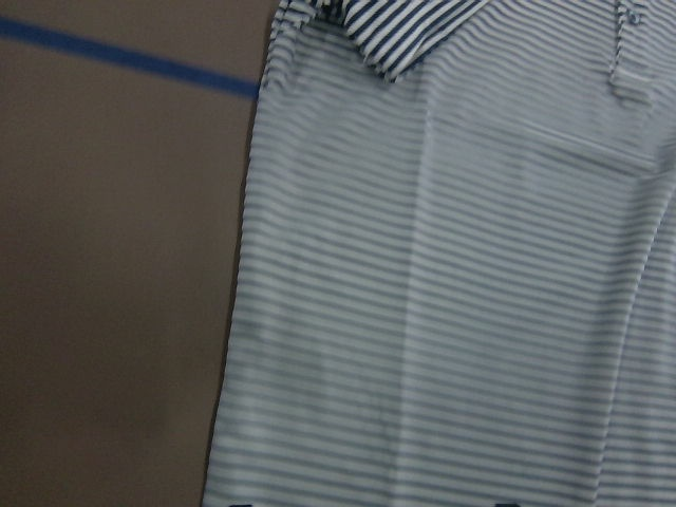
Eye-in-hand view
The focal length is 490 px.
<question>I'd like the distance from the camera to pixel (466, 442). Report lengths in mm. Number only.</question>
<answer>284</answer>
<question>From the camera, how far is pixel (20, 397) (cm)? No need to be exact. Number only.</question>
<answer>23</answer>
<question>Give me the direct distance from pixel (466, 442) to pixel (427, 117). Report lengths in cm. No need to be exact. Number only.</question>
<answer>20</answer>
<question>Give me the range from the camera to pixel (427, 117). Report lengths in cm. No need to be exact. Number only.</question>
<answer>31</answer>
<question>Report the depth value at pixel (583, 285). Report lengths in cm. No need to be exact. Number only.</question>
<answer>33</answer>
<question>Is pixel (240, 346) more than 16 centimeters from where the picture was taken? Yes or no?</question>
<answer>Yes</answer>
